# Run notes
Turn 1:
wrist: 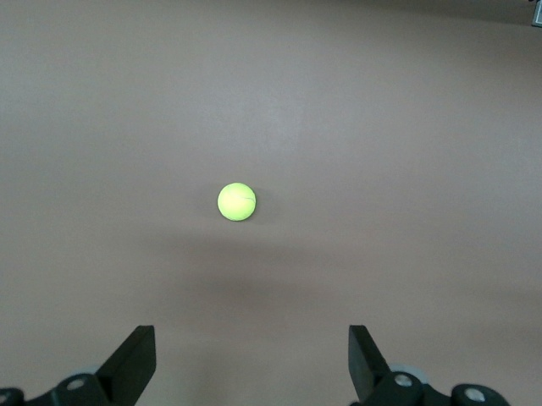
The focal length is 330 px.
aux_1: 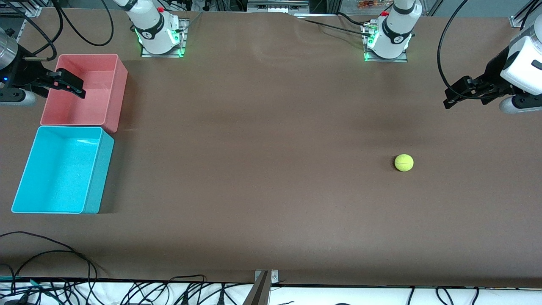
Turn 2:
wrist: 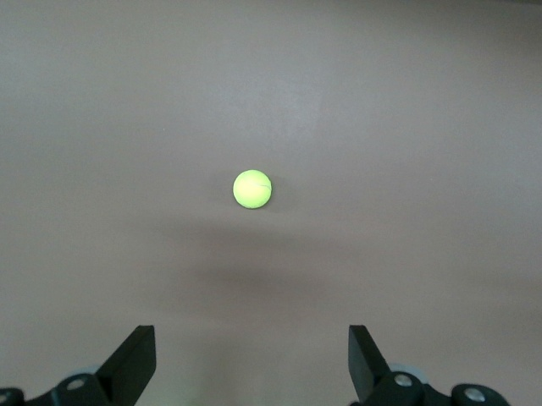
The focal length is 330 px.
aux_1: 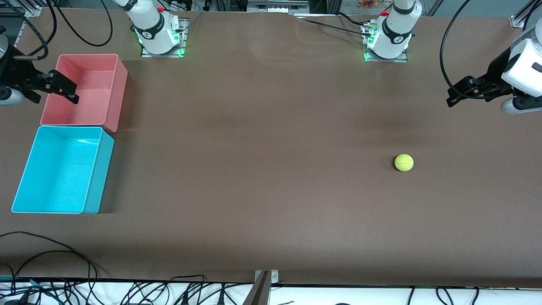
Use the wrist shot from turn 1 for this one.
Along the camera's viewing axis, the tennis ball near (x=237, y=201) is 554 mm out.
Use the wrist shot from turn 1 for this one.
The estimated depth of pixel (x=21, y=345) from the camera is 636 mm.
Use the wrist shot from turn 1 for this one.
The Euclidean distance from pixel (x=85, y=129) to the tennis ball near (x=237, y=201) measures 313 mm.
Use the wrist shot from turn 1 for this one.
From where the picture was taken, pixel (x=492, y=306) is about 641 mm away.
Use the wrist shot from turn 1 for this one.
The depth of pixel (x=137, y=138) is 595 mm.
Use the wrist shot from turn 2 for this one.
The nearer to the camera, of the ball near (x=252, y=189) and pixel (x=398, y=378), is pixel (x=398, y=378).
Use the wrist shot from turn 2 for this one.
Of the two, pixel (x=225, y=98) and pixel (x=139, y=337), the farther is pixel (x=225, y=98).
